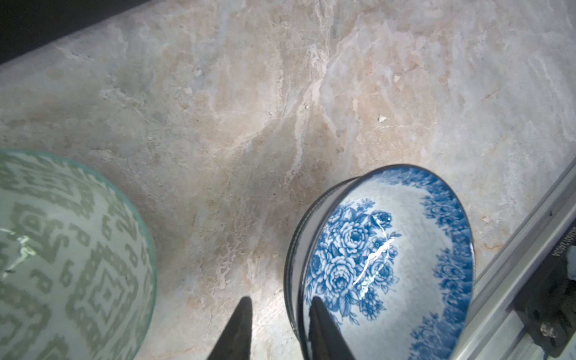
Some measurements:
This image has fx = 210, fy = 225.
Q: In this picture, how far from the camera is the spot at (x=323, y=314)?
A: Approx. 80 mm
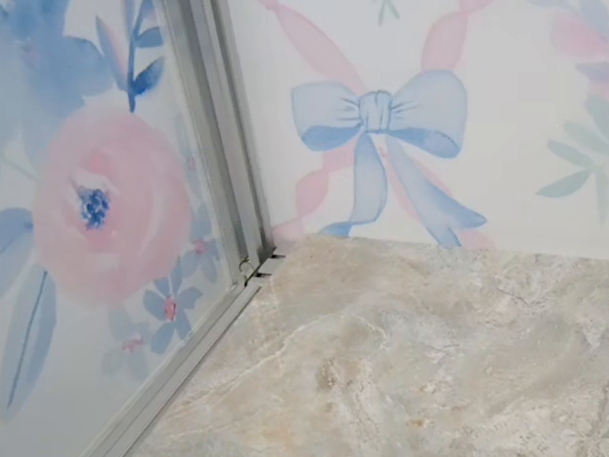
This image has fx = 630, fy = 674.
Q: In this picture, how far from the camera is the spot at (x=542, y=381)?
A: Approx. 352 mm
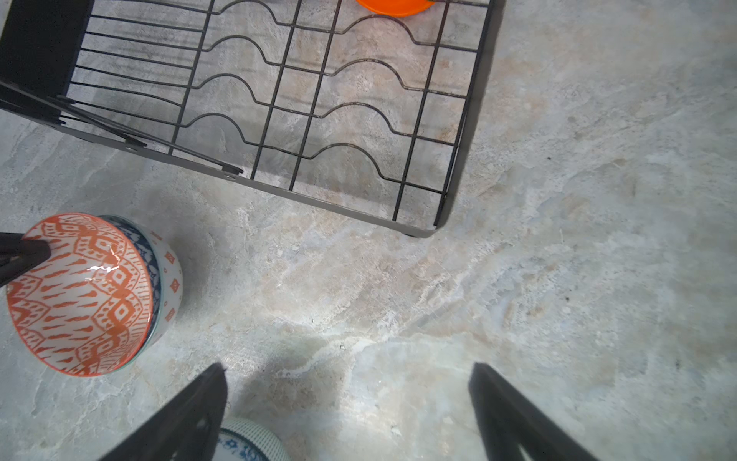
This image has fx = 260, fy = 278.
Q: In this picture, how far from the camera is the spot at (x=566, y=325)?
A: Approx. 201 mm
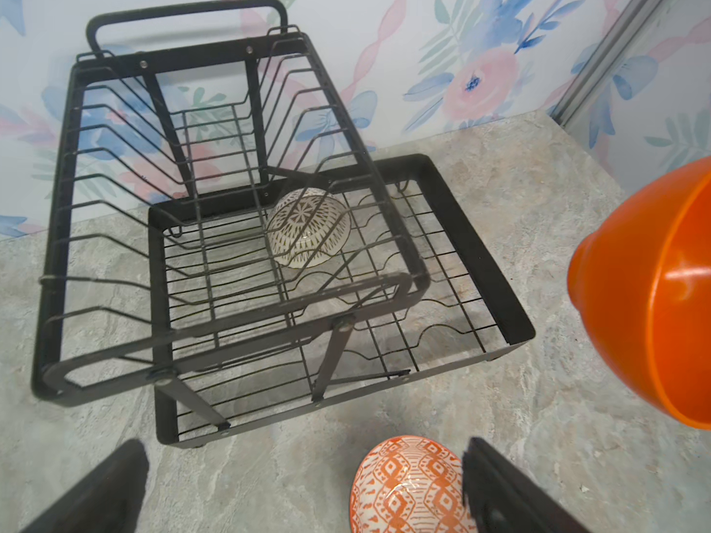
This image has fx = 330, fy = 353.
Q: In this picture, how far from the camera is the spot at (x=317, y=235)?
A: Approx. 453 mm
